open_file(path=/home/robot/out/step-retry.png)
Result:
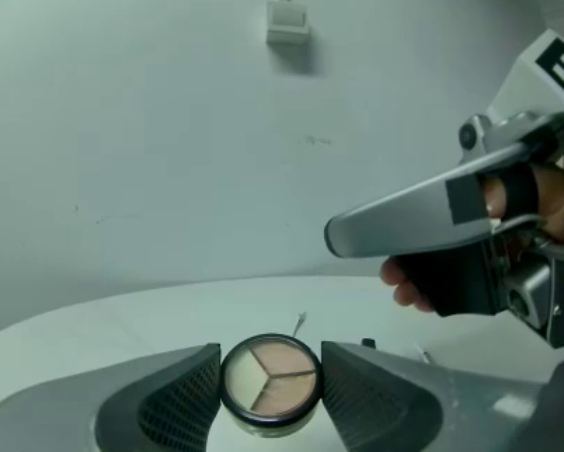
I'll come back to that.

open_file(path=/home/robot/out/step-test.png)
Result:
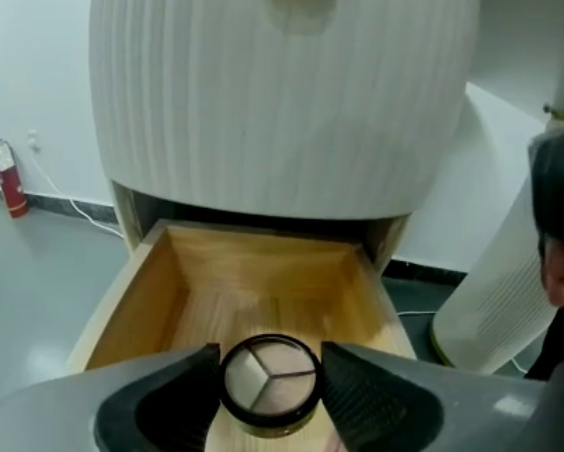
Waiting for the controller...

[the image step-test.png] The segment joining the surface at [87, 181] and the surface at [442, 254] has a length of 156.7 centimetres.
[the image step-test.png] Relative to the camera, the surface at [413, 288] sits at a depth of 75.9 centimetres.
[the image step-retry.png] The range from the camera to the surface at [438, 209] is 7.2 centimetres.
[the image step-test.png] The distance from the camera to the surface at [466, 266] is 76.7 centimetres.
